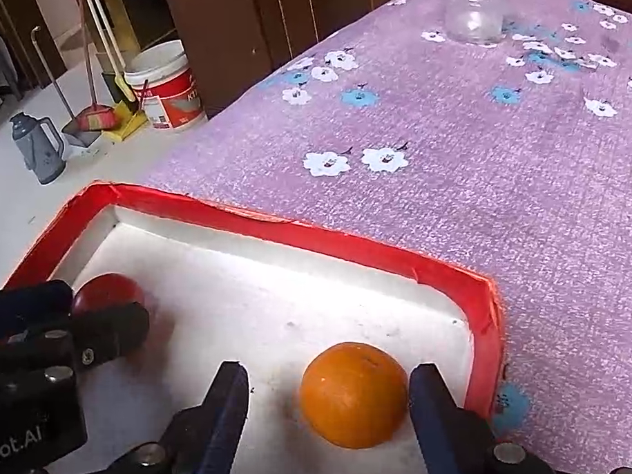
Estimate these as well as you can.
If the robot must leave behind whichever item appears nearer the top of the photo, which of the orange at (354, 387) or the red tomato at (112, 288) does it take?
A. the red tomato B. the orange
B. the orange
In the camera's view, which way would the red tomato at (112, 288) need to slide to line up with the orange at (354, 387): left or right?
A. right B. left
A. right
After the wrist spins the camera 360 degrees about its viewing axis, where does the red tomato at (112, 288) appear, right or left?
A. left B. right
A. left
